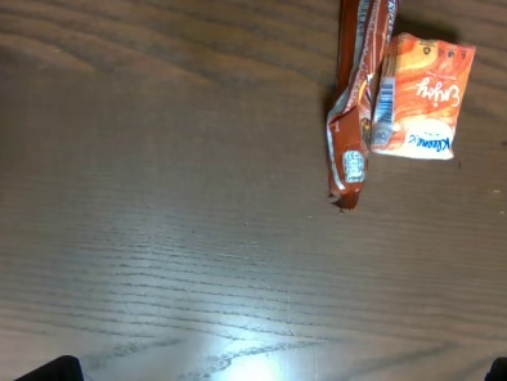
the packet at 426,68 real width: 5 cm
the packet at 426,68 distance to camera: 26 cm
